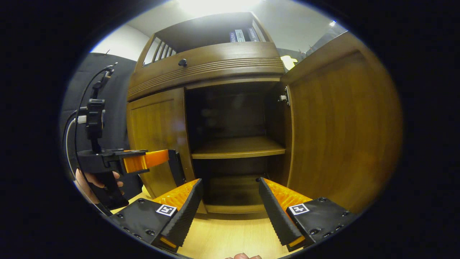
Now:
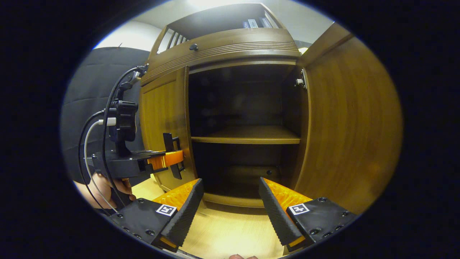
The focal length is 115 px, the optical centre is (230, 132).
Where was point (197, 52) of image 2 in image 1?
[186, 68]
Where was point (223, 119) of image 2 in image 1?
[209, 132]
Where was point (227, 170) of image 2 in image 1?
[217, 181]
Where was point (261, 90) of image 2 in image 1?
[244, 102]
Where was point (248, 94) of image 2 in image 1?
[232, 107]
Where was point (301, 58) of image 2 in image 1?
[286, 75]
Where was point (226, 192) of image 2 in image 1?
[220, 202]
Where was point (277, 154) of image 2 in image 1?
[264, 161]
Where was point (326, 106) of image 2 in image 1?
[308, 122]
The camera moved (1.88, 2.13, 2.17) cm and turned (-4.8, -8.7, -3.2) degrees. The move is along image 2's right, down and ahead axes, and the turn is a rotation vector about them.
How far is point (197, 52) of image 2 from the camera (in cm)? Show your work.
Match in image 1: (186, 68)
Lens distortion: too large to triangulate
Depth by eye ≈ 24.4 cm
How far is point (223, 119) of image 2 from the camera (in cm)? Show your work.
Match in image 1: (209, 132)
Lens distortion: small
With the camera's turn undone = (209, 132) rotated by (4.8, 8.7, 3.2) degrees = (227, 122)
Parallax in x = 227 - 223 = 4 px, too small to triangulate
Depth by eye ≈ 62.7 cm
